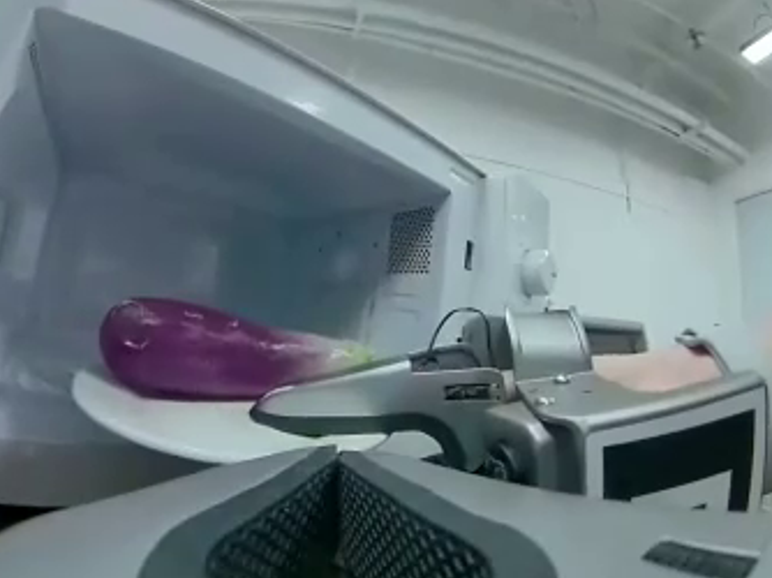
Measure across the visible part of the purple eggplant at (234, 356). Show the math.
Physical size ≈ 3.7 cm
Opposite edges: (230, 399), (238, 318)
Size in the image = √((238 - 230)² + (399 - 318)²) = 81 px
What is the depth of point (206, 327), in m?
0.146
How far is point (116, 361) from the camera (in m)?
0.137
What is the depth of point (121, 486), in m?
0.118
